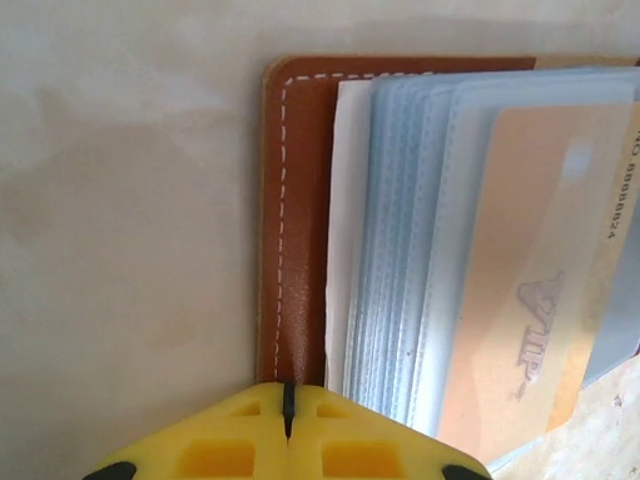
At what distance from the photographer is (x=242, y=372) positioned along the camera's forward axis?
0.293 ft

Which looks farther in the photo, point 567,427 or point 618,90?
point 567,427

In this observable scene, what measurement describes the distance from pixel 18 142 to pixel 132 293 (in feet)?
0.09

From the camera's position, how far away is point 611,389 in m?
0.20

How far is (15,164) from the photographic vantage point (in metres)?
0.06

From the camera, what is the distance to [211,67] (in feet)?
0.22

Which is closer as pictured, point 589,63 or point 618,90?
point 618,90

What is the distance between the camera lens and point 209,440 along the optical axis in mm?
71

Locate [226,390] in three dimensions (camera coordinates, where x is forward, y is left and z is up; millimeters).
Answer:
(89, 17, -27)

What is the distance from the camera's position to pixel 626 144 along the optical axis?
0.11 m

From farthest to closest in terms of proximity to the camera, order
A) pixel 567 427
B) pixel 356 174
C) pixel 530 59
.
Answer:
pixel 567 427, pixel 530 59, pixel 356 174

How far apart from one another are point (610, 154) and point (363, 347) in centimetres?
6.6

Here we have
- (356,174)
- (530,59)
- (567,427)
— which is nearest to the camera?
(356,174)

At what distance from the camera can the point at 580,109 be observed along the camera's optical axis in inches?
3.66

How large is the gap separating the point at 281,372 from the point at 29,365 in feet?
0.14

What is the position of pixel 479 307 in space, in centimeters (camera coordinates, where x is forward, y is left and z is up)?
(9.7, -3.0, -1.3)

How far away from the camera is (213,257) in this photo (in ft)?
0.26

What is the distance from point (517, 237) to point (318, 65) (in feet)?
0.17

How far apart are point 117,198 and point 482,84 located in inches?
2.27

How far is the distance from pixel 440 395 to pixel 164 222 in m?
0.06

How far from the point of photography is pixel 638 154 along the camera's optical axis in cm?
11.3

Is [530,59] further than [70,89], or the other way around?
[530,59]

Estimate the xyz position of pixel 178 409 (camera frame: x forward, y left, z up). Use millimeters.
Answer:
(84, 24, -29)
